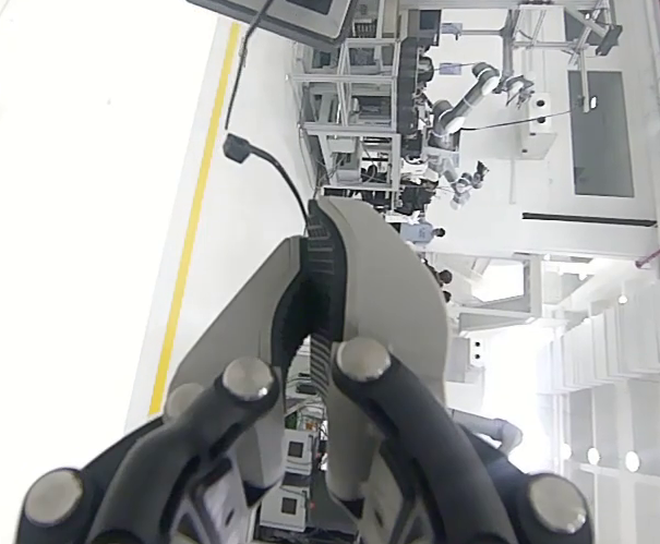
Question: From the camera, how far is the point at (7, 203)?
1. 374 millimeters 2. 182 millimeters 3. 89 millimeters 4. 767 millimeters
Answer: 1

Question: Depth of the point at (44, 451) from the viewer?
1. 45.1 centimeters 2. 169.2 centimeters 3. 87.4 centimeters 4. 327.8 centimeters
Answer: 1

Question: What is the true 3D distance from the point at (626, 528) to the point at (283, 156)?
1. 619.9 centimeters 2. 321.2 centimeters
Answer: 1

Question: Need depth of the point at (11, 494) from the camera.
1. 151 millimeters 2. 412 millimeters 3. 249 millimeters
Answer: 2

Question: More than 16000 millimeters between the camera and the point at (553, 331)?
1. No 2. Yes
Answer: 1

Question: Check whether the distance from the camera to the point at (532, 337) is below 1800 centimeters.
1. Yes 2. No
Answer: 1

